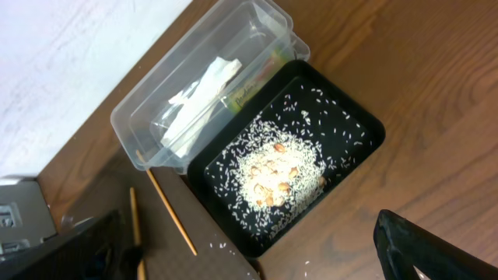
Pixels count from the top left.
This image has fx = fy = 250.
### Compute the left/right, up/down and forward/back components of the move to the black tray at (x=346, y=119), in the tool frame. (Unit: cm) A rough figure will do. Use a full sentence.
The TCP reaches the black tray at (x=346, y=119) after a tool-frame translation of 15 cm to the right, 6 cm down and 29 cm forward.

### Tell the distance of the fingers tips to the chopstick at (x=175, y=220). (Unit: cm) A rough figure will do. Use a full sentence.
The chopstick at (x=175, y=220) is located 40 cm from the end effector's fingertips.

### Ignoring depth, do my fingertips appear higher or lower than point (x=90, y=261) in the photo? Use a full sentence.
The fingertips are higher in the photo.

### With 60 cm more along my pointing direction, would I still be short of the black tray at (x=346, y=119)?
no

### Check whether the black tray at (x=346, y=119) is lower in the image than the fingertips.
No.

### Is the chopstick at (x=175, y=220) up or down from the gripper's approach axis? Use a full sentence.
To aim directly at the chopstick at (x=175, y=220), the end effector must shift, in its own frame, down.

